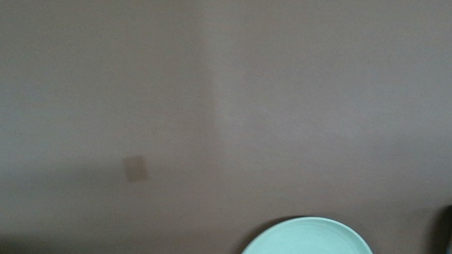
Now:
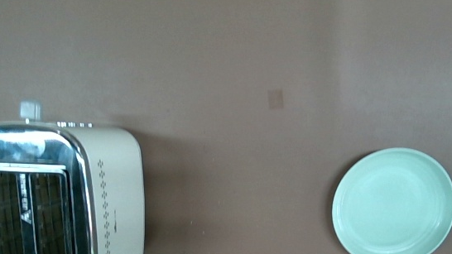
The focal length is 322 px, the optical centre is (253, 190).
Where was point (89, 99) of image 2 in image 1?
out of view
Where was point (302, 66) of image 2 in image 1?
[165, 121]
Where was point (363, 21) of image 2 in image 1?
[237, 59]
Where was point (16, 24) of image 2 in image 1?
out of view
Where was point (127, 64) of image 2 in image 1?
out of view
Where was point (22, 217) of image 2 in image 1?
out of view
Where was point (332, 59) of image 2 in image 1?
[204, 110]
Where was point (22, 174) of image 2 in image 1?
out of view
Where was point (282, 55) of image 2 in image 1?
[136, 109]
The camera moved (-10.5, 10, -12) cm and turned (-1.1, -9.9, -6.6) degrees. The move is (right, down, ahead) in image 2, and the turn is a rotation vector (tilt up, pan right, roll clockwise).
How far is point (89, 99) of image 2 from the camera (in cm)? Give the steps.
Match in image 1: out of view, so can't triangulate
Depth ≈ 52.8 cm
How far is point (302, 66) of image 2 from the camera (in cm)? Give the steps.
Match in image 1: (165, 121)
Lens distortion: small
Corrected for the turn = (165, 121) rotated by (1.1, 9.9, 6.6) degrees = (231, 110)
Disparity in x = 231 - 302 = -71 px
Pixels from centre = 231 - 253 = -22 px
Depth = (focal length · move right - pixels from centre · move ahead) / disparity = (322 · (-10.5) - (-22) · (-12)) / (-71) = (-3381 - 264) / (-71) = -3645 / (-71) = 51.3 cm
